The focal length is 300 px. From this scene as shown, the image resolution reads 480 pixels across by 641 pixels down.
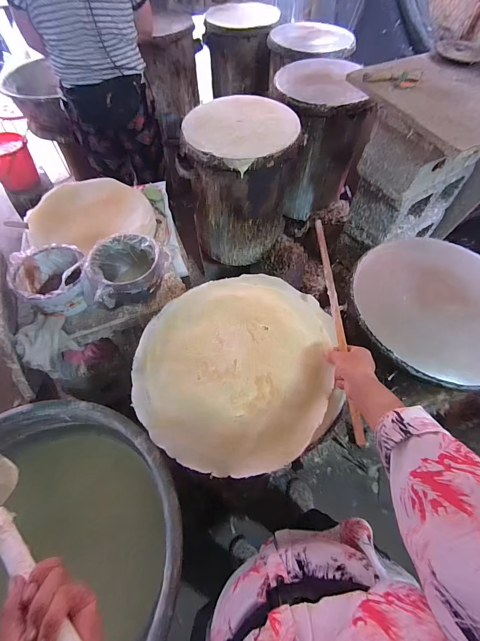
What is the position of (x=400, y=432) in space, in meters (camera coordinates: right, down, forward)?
(0.193, 0.135, 0.362)

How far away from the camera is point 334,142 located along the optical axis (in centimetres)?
115.6

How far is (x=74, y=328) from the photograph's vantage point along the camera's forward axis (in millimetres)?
672

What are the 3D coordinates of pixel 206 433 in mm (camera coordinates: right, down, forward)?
(-57, 189, 501)

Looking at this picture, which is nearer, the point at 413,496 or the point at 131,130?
the point at 413,496

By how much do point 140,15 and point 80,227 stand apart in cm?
85.0

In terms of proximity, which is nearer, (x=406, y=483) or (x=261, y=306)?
(x=406, y=483)

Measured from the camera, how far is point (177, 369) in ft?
1.794

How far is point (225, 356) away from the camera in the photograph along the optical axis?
1.843 feet

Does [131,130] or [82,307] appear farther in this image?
[131,130]

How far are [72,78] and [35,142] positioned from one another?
1.352 metres

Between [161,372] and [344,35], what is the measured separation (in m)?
1.636

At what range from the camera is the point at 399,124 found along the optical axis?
798mm

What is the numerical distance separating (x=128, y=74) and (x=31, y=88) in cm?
94.7

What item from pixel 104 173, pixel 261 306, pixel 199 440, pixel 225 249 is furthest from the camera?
pixel 104 173

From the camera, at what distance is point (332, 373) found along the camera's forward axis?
21.16 inches

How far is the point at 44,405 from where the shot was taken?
0.696 meters

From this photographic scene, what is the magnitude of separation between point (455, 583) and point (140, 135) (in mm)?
1543

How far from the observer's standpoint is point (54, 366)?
660mm

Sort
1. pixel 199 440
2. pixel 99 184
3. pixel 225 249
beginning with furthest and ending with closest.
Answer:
1. pixel 225 249
2. pixel 99 184
3. pixel 199 440

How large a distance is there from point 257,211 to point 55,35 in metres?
0.898

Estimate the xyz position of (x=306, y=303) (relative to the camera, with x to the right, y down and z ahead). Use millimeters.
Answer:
(141, -36, 637)

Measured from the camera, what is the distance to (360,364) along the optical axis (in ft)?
1.530
